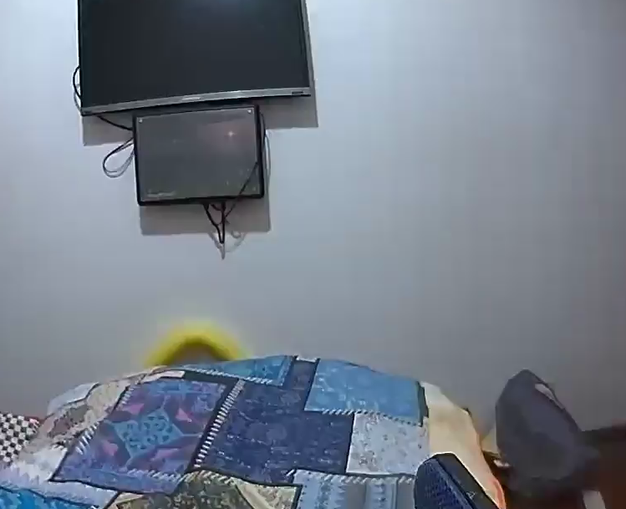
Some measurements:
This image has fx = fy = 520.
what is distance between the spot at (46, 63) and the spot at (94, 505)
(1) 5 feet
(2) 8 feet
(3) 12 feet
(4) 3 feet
(1) 5 feet

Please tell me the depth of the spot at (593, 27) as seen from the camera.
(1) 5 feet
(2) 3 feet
(1) 5 feet

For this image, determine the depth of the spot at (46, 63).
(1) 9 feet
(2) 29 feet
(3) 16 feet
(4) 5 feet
(4) 5 feet

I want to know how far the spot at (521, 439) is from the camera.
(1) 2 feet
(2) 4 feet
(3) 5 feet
(3) 5 feet

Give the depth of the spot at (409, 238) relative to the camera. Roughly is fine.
5 feet

